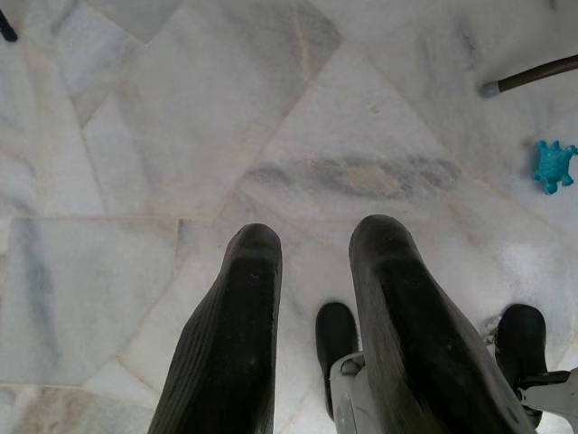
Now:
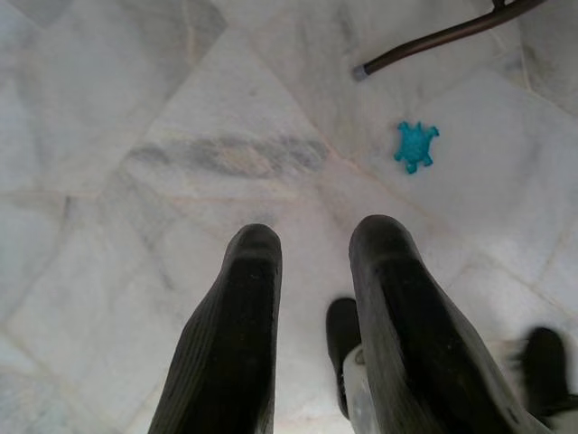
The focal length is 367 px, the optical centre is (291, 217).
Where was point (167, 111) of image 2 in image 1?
[284, 129]
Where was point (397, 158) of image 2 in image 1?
[536, 178]
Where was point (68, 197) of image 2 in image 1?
[181, 220]
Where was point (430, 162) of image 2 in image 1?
[570, 181]
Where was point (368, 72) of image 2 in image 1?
[501, 89]
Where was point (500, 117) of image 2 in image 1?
out of view
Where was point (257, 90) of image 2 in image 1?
[380, 108]
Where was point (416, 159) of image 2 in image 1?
[554, 178]
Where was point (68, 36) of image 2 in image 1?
[167, 51]
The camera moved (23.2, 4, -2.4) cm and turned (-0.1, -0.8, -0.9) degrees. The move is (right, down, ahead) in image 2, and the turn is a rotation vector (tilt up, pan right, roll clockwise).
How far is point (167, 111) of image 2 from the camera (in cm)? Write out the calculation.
Same point in image 1: (284, 129)
Lens distortion: small
Corrected for the turn = (284, 129) rotated by (0.1, 0.8, 0.9) degrees = (291, 128)
Disparity in x = 291 - 167 = 124 px
Pixels from centre = 291 - 291 = 0 px
Depth = (focal length × move right - pixels from centre × move ahead) / disparity = (367 × 23.2 - 0 × (-2.4)) / 124 = (8514.4 - 0) / 124 = 8514.4 / 124 = 68.7 cm
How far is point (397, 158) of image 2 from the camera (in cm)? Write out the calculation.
Same point in image 1: (536, 178)
Lens distortion: small
Corrected for the turn = (536, 178) rotated by (0.1, 0.8, 0.9) degrees = (544, 181)
Disparity in x = 544 - 397 = 147 px
Pixels from centre = 544 - 291 = 253 px
Depth = (focal length × move right - pixels from centre × move ahead) / disparity = (367 × 23.2 - 253 × (-2.4)) / 147 = (8514.4 - (-607.2)) / 147 = 9121.6 / 147 = 62.1 cm
